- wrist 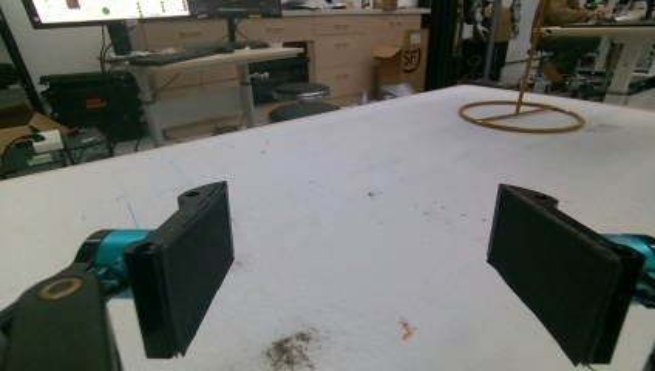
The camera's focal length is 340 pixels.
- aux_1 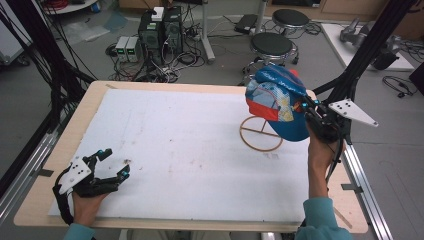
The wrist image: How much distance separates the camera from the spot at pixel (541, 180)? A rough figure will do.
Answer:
299 mm.
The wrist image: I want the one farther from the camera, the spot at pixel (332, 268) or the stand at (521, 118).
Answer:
The stand at (521, 118).
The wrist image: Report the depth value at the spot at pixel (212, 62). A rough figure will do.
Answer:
1395 mm.
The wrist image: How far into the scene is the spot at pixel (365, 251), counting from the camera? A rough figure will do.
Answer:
217 mm.
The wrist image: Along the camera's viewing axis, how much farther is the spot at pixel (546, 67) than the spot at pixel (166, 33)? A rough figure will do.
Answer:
1219 mm.
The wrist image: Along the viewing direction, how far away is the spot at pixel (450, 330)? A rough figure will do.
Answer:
160 mm.
